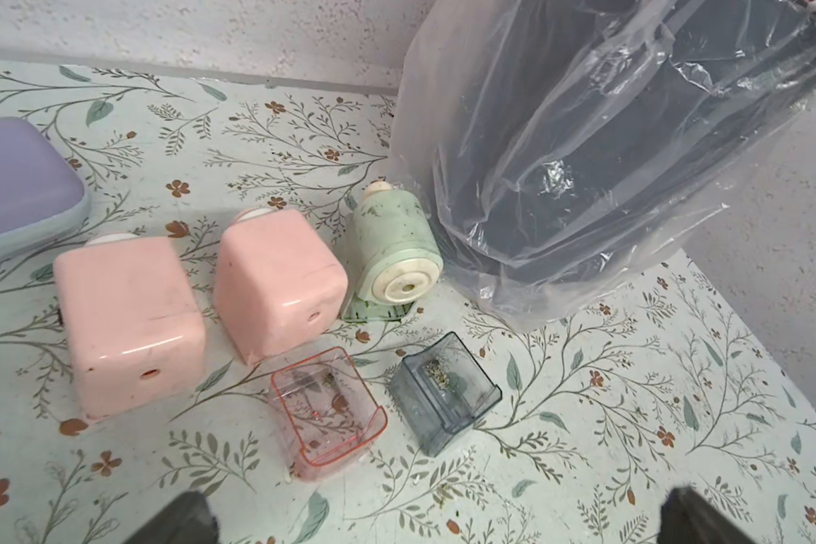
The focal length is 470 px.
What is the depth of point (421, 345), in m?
0.37
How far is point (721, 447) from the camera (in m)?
0.43
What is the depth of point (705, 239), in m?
0.68
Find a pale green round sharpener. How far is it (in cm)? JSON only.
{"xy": [394, 251], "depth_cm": 30.1}
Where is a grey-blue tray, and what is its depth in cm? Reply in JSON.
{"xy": [442, 391], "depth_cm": 32.9}
